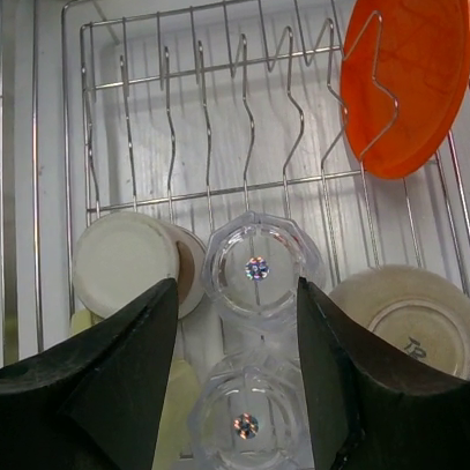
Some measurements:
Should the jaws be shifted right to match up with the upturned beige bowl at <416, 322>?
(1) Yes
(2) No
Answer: 1
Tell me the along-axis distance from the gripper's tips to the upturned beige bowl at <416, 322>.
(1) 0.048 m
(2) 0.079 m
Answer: 1
